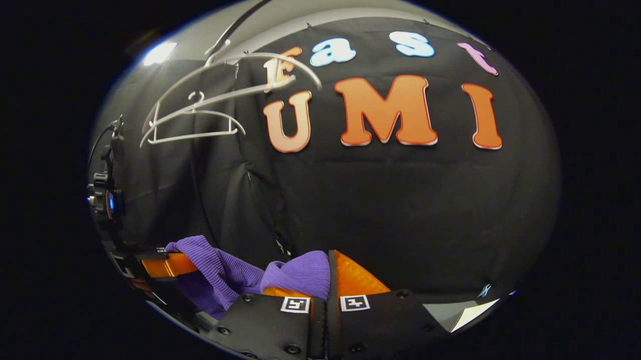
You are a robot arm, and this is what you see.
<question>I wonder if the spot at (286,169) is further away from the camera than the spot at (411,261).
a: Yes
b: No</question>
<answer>a</answer>
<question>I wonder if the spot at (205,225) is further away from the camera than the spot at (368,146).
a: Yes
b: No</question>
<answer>a</answer>
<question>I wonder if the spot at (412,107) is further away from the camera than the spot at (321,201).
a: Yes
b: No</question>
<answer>b</answer>
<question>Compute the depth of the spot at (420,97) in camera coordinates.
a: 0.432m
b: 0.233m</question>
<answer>a</answer>
